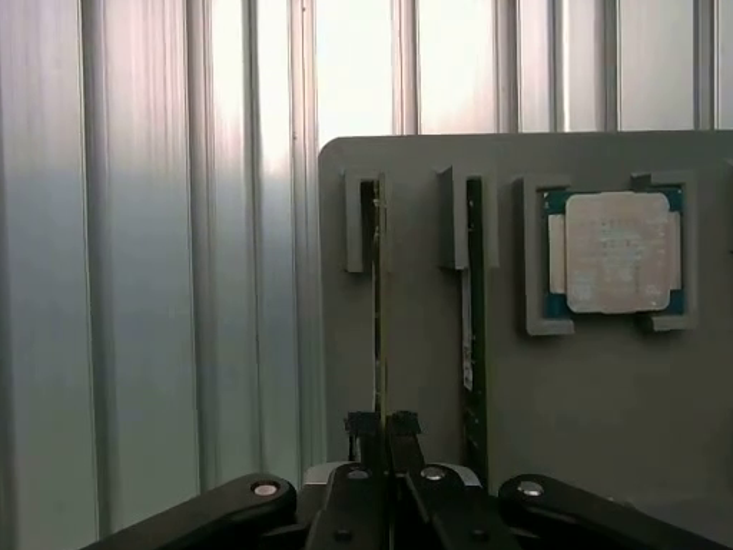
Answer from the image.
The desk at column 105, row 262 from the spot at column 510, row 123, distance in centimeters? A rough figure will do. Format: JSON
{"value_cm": 17}

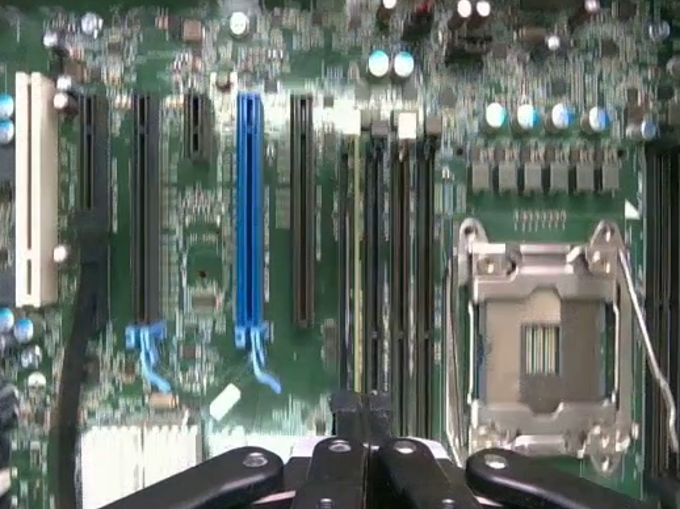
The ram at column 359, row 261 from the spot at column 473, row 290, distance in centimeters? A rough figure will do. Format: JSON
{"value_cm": 5}

